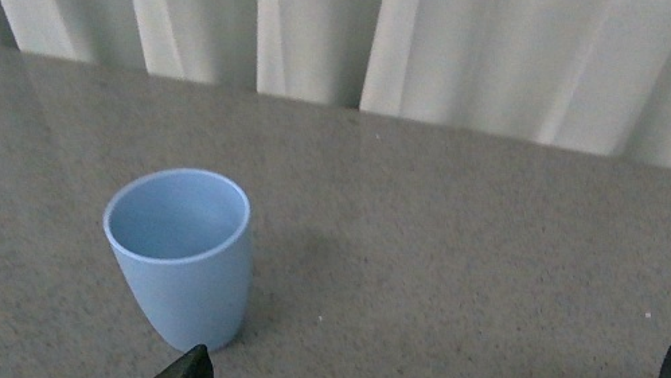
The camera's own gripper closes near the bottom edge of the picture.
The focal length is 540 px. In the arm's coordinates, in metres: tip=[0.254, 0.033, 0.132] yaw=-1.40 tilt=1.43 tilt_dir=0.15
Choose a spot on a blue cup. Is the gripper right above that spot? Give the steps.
Blue cup: at (176, 223)
Where the gripper would land: below the picture
Offset right in the picture ≈ -0.122 m
Offset up in the picture ≈ 0.208 m
Picture right, in the arm's axes = (cos(yaw), sin(yaw)) = (cos(-1.40), sin(-1.40)) = (0.170, -0.985)
Picture up, in the arm's axes = (-sin(yaw), cos(yaw)) = (0.985, 0.170)
Move = offset right · picture right + offset up · picture up = -0.122 · (0.170, -0.985) + 0.208 · (0.985, 0.170) = (0.184, 0.156) m
Target = tip + move = (0.254, 0.033) + (0.184, 0.156) = (0.438, 0.189) m
Length of the move = √(0.184² + 0.156²) = 0.241 m
Lined up (within 0.02 m)? 0.241 ≥ 0.02, so no
